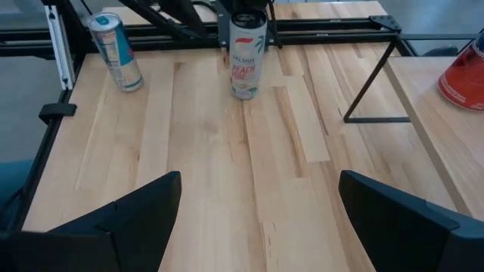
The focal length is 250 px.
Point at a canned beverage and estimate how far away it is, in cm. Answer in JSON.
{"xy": [104, 23], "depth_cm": 38.0}
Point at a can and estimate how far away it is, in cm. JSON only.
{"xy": [249, 19], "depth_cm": 36.1}
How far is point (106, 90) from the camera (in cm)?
48.3
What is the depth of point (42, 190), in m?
0.370
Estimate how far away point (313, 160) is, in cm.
41.1
